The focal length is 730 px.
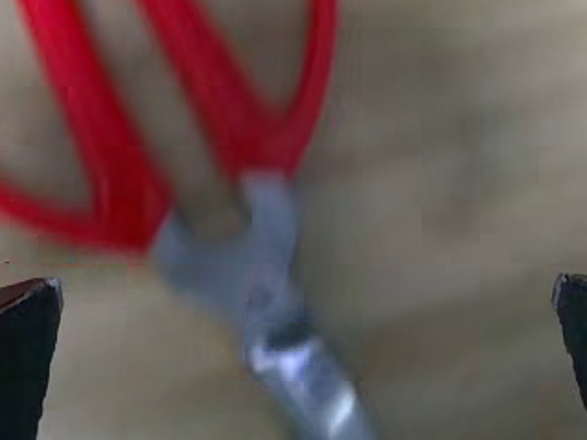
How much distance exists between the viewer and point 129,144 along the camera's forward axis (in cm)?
12.5

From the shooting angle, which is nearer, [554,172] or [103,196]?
[103,196]

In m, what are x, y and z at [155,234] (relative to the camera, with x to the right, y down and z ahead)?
(-0.024, 0.003, 0.126)

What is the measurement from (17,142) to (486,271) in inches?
3.62

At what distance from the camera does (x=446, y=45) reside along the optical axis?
0.145 meters

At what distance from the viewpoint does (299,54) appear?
5.41 inches

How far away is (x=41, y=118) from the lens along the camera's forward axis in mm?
127

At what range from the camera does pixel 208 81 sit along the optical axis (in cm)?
12.9

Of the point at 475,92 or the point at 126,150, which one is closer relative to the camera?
the point at 126,150

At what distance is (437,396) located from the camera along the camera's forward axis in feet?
0.467

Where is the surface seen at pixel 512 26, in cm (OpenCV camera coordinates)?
(4.3, -3.8, 14.8)

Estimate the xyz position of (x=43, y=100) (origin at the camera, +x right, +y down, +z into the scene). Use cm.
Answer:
(-4.5, -2.1, 12.7)

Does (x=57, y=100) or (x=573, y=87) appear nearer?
(x=57, y=100)

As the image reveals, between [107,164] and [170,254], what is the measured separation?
0.019m

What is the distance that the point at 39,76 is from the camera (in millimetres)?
127

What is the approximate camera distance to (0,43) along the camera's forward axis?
0.126 meters

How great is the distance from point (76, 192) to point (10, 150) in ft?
0.045

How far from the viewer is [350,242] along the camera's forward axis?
139 mm

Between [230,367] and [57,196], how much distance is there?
0.044 meters

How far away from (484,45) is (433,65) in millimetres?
12

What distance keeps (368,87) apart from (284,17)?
0.068ft
